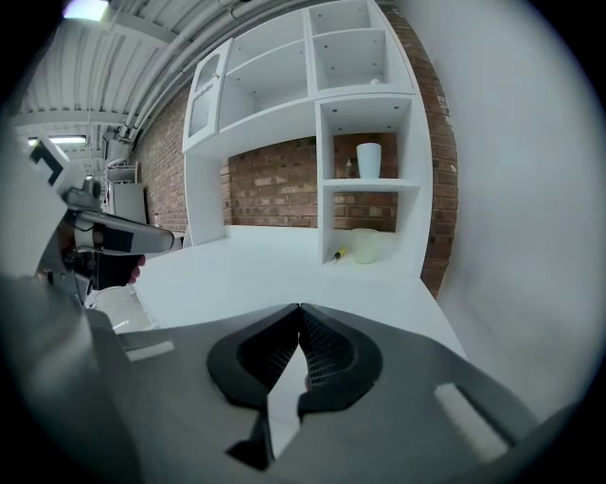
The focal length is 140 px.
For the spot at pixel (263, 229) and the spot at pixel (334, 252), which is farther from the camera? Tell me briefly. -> I think the spot at pixel (263, 229).
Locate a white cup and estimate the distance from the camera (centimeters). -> (368, 160), 39 centimetres
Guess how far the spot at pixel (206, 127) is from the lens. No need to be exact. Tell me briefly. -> The depth is 46 centimetres.
